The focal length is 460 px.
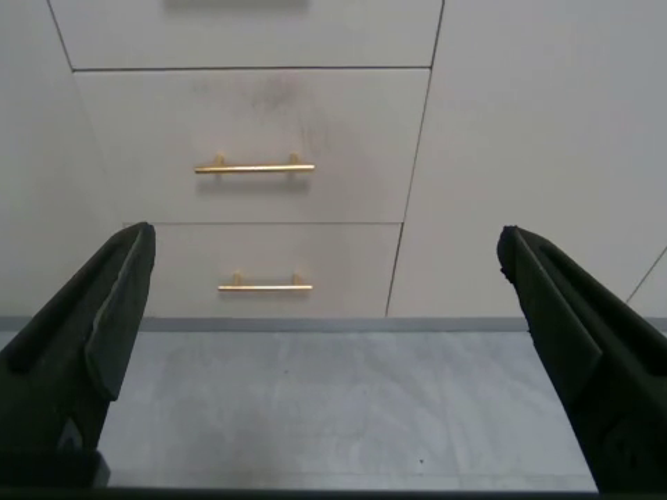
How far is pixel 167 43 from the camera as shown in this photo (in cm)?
47.7

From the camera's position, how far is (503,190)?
2.156ft

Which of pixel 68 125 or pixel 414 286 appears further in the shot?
pixel 414 286

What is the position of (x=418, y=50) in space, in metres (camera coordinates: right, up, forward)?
(0.092, 0.219, 0.506)

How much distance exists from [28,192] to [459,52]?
583 mm

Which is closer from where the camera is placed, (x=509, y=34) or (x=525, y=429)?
(x=509, y=34)

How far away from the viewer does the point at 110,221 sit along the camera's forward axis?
63.9 cm

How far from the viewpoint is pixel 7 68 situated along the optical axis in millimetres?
472

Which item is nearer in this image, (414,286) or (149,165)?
(149,165)

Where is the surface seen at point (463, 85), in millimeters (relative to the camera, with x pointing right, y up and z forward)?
(149, 191, 539)

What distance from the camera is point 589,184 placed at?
657 millimetres

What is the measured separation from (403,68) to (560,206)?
1.081ft

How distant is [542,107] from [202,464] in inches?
27.18

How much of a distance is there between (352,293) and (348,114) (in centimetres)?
34.7

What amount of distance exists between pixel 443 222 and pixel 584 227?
21.5cm

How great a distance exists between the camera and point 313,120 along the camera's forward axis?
0.556 m

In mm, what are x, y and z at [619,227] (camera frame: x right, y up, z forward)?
(429, 35, 721)

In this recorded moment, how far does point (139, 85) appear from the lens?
19.89 inches

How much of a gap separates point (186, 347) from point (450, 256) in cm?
49.4

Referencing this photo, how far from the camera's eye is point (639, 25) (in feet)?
1.660

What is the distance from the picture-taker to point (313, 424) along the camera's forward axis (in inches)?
29.01
